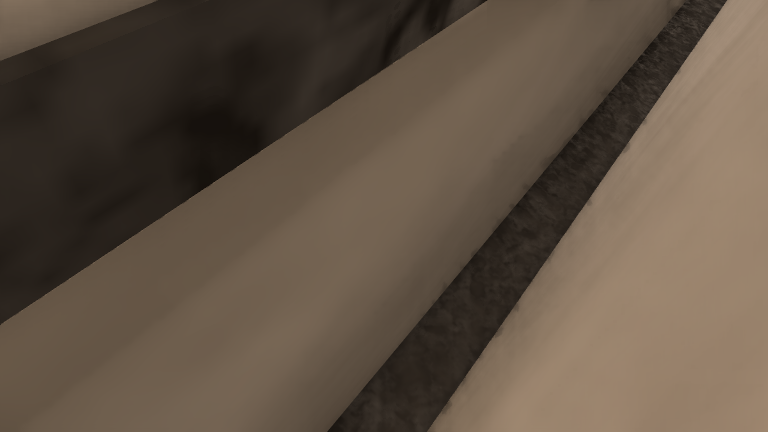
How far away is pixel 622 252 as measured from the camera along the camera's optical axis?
478 millimetres

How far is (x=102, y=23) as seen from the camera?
82 millimetres

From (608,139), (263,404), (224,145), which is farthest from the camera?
(608,139)

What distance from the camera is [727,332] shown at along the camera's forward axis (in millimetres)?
189

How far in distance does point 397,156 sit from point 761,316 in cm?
16.7

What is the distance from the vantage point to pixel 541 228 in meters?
1.40

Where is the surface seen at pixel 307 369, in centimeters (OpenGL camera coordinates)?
(-6.6, -13.2, -41.6)

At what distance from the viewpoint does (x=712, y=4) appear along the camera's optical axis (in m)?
2.45

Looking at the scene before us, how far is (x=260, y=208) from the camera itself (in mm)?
169

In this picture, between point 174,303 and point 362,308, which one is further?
point 362,308

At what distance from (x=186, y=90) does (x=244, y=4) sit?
0.070 feet

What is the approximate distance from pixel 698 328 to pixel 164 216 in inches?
8.72

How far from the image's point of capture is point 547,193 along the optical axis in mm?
1484

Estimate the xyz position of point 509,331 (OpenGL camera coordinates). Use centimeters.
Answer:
(23.9, -22.0, -91.9)

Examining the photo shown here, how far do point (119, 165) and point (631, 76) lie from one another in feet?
7.18

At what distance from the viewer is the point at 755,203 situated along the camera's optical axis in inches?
10.03

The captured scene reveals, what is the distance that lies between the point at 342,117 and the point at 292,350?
20.7cm

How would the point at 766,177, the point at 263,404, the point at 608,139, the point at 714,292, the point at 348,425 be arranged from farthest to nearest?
the point at 608,139
the point at 348,425
the point at 263,404
the point at 766,177
the point at 714,292

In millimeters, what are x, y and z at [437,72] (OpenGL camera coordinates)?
(25, 67, -226)

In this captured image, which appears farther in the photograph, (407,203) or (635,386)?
(407,203)

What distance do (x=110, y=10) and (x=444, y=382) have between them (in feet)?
3.62

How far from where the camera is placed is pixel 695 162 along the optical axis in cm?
46.0

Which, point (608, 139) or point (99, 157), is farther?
point (608, 139)
